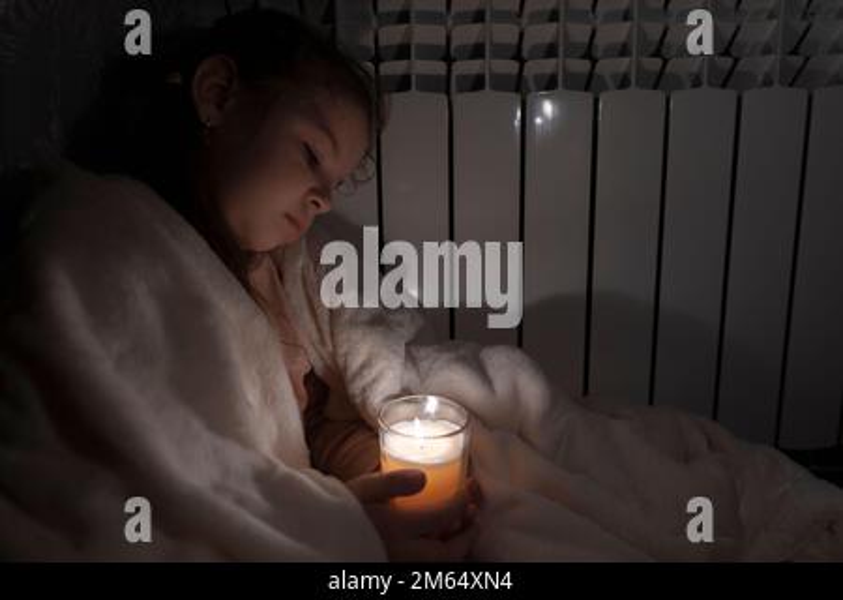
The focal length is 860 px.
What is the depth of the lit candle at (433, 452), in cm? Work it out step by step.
Endpoints: (423, 394), (423, 513)
True span ≈ 12.4 cm
Span in the image = 513 - 394 = 119 px
Depth = focal length * true span / span in the image = 860 * 12.4 / 119 = 89.6 cm
